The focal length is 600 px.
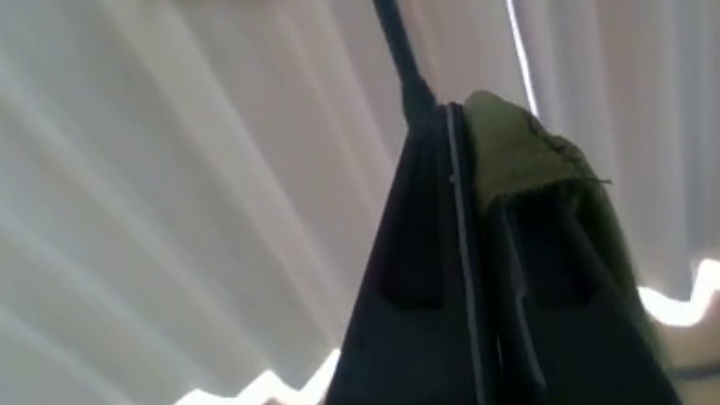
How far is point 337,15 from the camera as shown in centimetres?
66.0

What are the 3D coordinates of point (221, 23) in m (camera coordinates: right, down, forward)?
(-0.151, -0.200, 0.668)

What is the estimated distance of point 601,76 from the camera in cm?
73.1

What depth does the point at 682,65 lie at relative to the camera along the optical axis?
72.2 centimetres

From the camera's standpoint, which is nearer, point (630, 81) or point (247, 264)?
point (630, 81)

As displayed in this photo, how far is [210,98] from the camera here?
74.2cm

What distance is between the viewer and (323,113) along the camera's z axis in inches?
29.88

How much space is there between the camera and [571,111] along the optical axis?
76.6 centimetres

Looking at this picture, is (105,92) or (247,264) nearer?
(105,92)

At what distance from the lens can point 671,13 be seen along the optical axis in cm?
66.8

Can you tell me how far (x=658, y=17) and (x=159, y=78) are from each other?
596 millimetres

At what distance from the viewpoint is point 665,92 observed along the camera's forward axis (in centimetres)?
75.3

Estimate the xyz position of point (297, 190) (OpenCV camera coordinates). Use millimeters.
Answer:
(-85, -19, 863)

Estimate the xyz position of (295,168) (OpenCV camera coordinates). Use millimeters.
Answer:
(-85, -49, 831)

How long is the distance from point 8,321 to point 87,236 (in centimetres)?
26.3

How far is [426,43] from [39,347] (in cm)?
85.6

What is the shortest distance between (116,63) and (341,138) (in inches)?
10.91

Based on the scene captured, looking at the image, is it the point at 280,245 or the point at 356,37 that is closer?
the point at 356,37

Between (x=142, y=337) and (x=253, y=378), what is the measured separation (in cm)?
23.0

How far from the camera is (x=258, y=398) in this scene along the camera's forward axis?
1.276 m

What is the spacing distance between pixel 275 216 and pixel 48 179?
0.295 metres
